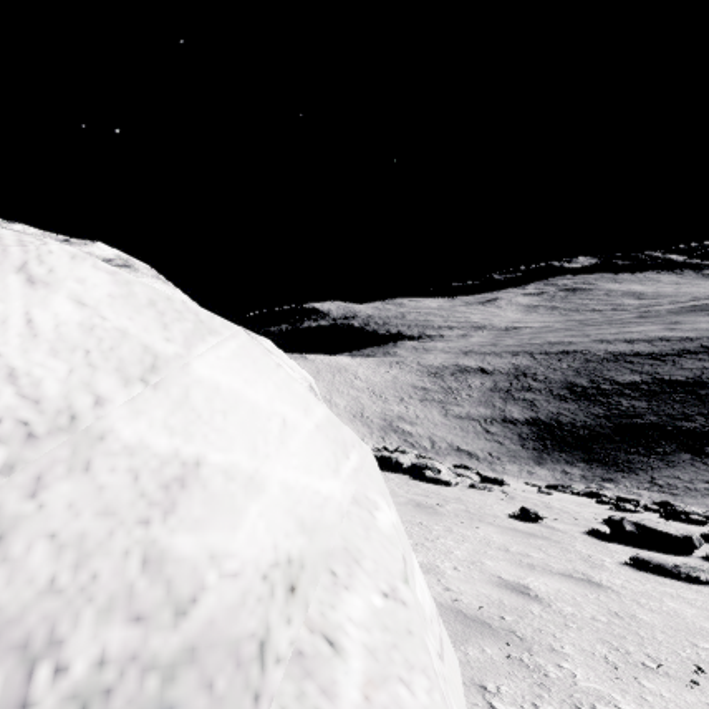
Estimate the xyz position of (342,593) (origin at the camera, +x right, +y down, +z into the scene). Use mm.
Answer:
(-35, 600, 1360)

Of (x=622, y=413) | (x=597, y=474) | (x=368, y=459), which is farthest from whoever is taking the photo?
(x=622, y=413)

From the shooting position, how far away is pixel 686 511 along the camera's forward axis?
1360cm

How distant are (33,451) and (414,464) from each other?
13.8 meters

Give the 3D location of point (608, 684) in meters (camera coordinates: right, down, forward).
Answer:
(1.56, 2.04, 3.46)

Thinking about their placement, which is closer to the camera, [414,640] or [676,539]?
[414,640]

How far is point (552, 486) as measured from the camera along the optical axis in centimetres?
2334

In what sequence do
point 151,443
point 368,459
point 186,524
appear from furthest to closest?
point 368,459 > point 151,443 > point 186,524

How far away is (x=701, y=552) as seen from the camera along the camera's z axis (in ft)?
28.5

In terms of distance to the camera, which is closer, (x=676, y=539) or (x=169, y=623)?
(x=169, y=623)

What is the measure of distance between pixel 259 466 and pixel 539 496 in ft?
48.4

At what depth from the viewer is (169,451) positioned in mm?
1321

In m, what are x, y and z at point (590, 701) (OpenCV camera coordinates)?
(1.35, 1.99, 3.21)

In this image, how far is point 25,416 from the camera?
121 centimetres

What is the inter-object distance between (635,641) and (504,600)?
989 millimetres

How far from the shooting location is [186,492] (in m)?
1.26

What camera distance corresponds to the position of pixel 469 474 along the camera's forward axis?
15301 millimetres

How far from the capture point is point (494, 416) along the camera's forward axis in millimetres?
79604

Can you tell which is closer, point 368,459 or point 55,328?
point 55,328

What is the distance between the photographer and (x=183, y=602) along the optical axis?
1.08 m

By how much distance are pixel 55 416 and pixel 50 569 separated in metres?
0.38

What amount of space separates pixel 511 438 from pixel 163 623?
74.8 metres

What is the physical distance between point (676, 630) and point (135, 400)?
5.12 metres
